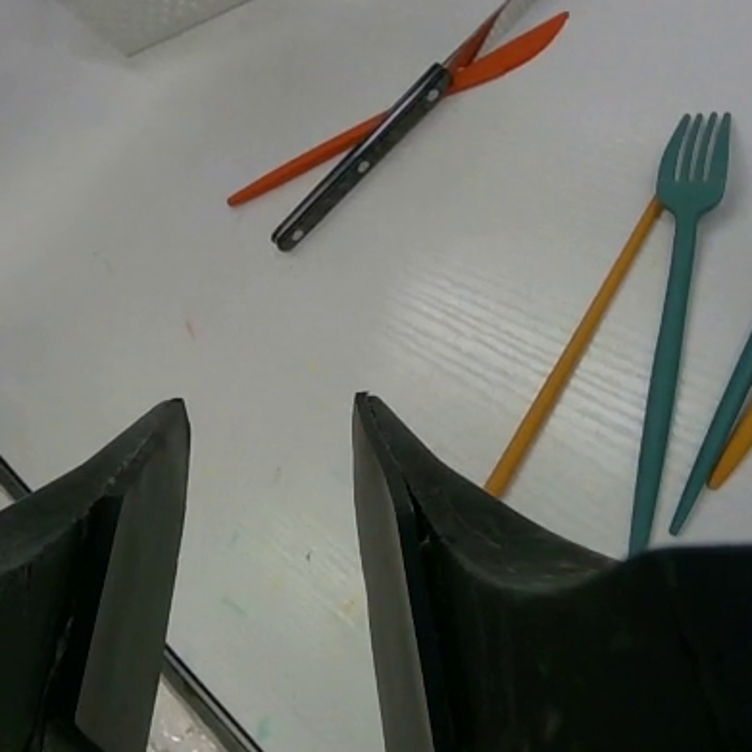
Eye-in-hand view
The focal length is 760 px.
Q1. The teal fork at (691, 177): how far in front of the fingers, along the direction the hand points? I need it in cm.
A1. 13.4 centimetres

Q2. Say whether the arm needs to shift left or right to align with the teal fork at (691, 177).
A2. right

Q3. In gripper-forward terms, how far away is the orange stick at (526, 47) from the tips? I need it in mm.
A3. 233 millimetres

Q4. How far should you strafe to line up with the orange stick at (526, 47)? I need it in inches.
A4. 4.4 inches to the right

